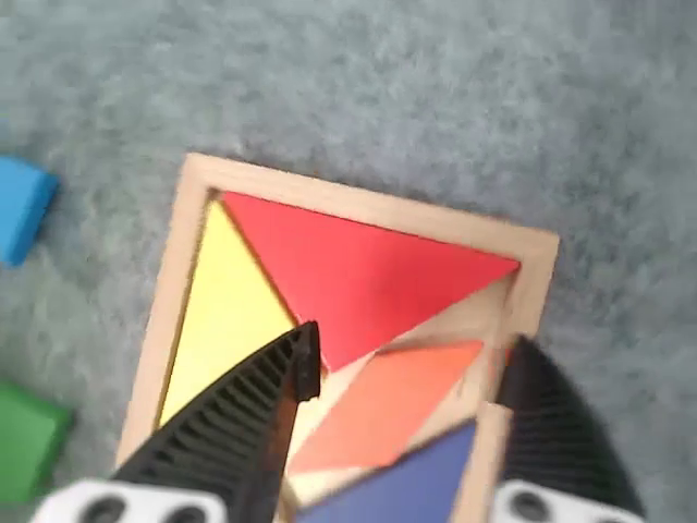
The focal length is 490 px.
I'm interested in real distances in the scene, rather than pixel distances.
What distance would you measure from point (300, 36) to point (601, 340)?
0.458 ft

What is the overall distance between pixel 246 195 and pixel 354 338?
0.06 m

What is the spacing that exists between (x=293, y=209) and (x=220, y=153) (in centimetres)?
3.5

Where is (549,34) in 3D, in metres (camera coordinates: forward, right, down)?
(0.157, 0.061, -0.073)

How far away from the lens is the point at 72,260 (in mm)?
172

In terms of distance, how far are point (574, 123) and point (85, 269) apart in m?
0.17

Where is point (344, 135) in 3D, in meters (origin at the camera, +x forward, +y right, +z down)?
(0.163, -0.005, -0.042)

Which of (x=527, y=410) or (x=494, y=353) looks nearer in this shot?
(x=527, y=410)

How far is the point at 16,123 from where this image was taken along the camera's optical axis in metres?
0.17

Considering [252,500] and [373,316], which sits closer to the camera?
[252,500]

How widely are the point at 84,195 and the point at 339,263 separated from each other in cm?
9.3

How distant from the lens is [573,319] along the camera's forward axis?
0.519 ft

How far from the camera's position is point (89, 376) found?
17.2 centimetres

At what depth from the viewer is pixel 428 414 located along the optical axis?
0.16 m

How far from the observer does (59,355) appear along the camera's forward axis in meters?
0.17

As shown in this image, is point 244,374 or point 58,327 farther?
point 58,327

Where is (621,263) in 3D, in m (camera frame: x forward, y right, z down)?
(0.157, 0.083, 0.000)

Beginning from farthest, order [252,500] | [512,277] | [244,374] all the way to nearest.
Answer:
[512,277] > [244,374] > [252,500]

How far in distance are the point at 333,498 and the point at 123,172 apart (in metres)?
0.13

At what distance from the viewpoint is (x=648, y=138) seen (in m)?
0.15

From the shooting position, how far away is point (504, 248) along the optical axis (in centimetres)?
15.1

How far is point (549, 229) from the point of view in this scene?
158 millimetres

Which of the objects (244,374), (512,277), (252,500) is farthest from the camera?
(512,277)
